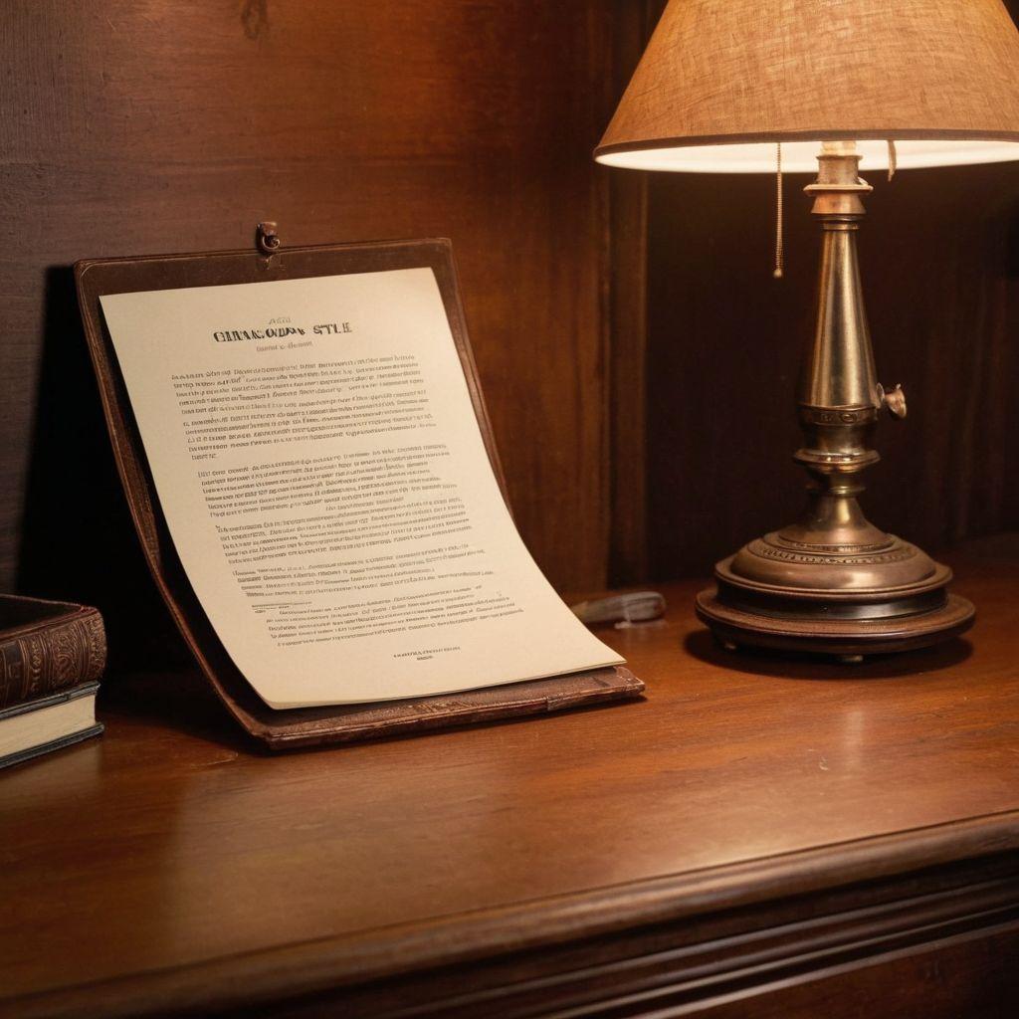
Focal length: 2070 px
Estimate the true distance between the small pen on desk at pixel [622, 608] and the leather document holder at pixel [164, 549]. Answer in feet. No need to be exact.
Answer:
~1 ft.
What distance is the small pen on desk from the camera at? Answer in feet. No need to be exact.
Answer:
~4 ft.
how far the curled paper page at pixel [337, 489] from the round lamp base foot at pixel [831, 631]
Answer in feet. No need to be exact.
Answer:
~1 ft.
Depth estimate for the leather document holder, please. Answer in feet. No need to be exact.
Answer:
~4 ft.
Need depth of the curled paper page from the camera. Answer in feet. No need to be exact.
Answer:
~4 ft.
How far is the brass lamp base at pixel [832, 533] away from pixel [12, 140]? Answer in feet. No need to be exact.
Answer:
~2 ft.
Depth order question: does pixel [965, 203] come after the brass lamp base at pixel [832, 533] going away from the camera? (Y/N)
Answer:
Y.
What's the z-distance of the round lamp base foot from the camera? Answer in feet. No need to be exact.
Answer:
~4 ft.
